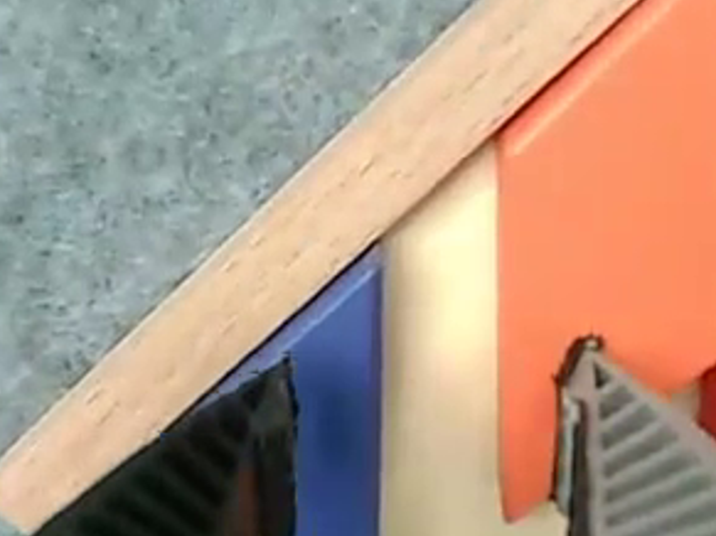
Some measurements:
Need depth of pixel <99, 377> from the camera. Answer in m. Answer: Roughly 0.133m from the viewpoint.
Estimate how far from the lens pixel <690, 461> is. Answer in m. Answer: 0.104m or so.
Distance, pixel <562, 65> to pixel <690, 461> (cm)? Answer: Approximately 4.1cm.
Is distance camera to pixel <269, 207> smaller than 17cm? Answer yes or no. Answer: Yes
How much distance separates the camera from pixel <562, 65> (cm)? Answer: 11.2cm from the camera.
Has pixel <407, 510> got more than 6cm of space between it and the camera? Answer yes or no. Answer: Yes
